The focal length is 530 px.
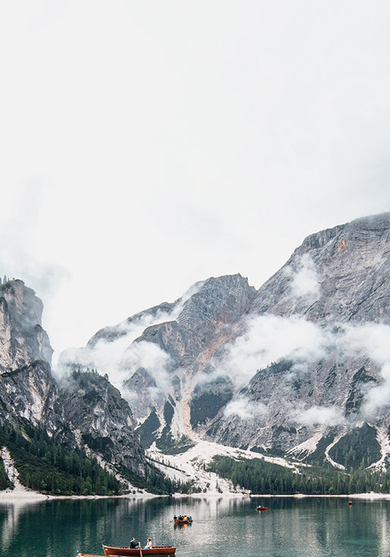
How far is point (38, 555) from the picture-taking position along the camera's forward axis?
232ft

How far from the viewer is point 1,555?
70008mm

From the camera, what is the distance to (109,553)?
69409 millimetres

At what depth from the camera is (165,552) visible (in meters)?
71.4
